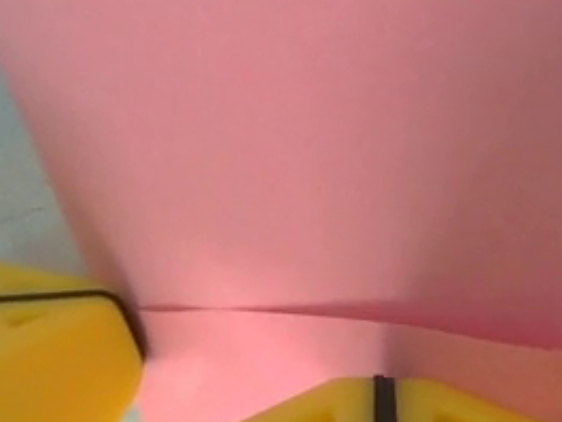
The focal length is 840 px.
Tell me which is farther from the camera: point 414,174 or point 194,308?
point 194,308

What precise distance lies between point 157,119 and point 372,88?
1.46 inches

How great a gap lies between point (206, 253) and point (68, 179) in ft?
0.101

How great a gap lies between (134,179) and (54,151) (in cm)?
2.0

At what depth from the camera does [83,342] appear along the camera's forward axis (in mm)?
123

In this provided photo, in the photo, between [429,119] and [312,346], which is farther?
[312,346]

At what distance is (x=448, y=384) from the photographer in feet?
0.308

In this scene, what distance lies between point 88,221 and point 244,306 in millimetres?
34

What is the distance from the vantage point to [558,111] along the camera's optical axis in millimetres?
71

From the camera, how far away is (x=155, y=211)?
120 millimetres

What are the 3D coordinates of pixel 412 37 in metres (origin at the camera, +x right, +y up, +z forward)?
(0.013, 0.017, 0.079)

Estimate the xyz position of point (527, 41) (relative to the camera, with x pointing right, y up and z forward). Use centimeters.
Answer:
(2.2, 1.5, 7.1)

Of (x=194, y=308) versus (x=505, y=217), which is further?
(x=194, y=308)

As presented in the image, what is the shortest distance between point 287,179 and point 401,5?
28 millimetres

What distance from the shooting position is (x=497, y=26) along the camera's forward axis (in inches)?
2.83

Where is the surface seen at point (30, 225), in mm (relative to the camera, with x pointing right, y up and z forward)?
(-42, -2, 148)

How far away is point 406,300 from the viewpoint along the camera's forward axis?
0.306 ft

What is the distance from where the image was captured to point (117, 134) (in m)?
0.120

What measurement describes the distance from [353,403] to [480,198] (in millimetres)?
24

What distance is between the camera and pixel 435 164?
83 millimetres

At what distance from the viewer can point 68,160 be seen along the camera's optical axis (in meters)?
0.131
